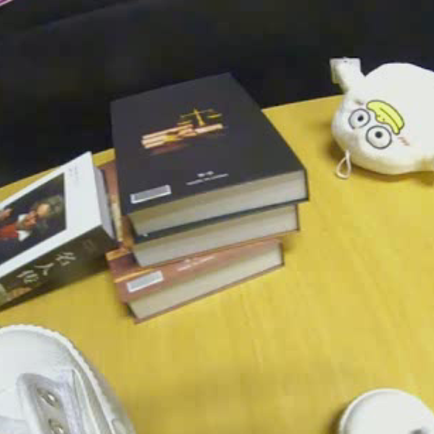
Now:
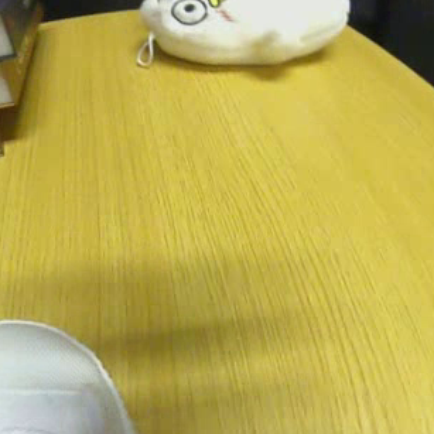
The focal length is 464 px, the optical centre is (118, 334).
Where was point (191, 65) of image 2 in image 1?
[377, 176]
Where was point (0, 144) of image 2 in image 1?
[282, 257]
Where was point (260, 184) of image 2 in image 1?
out of view
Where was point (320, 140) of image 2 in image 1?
out of view
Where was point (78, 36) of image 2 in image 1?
hidden
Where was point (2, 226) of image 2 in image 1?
[316, 323]
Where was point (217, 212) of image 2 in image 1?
out of view
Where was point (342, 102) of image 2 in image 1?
out of view
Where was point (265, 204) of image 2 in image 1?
out of view
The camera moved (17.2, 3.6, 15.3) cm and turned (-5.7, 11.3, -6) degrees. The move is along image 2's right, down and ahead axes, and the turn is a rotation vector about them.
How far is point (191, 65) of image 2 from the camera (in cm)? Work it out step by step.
Same point in image 1: (377, 176)
Lens distortion: too large to triangulate
Depth by eye ≈ 34.9 cm
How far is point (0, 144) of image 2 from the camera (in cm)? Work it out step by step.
Same point in image 1: (282, 257)
Lens distortion: too large to triangulate
Depth by eye ≈ 30.6 cm
